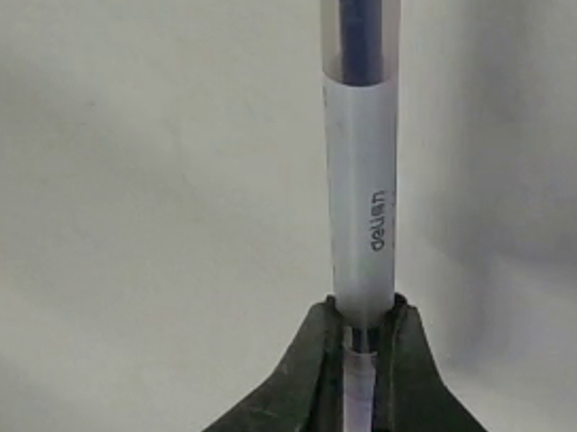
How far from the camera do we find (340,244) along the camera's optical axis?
4.93 inches

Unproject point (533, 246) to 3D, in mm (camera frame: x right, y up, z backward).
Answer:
(47, -6, -157)

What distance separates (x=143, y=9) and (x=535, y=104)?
2.75 inches

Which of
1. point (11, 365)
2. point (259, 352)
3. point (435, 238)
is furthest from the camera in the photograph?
point (11, 365)

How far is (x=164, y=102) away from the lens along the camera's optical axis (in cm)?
16.3

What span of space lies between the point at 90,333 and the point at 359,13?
0.502 ft

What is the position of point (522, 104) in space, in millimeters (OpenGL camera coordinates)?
(40, 19, -137)

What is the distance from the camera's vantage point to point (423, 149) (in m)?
0.150

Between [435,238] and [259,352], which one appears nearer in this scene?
[435,238]

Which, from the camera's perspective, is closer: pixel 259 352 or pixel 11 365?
pixel 259 352

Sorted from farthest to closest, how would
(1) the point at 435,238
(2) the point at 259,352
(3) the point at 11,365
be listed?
(3) the point at 11,365 > (2) the point at 259,352 > (1) the point at 435,238

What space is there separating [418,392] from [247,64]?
7.3 centimetres

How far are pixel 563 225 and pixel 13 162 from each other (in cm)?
11.7

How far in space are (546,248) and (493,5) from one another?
0.172 feet

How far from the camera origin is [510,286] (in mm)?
166

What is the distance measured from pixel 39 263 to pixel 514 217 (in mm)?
119

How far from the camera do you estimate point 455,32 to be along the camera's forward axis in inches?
5.21

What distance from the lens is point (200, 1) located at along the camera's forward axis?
5.69 inches

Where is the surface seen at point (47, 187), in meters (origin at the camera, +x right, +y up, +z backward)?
(-0.052, 0.006, -0.191)

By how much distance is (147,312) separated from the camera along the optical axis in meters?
0.212

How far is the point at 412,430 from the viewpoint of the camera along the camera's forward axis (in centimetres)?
8.8

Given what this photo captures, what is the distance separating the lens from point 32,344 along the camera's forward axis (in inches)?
9.42
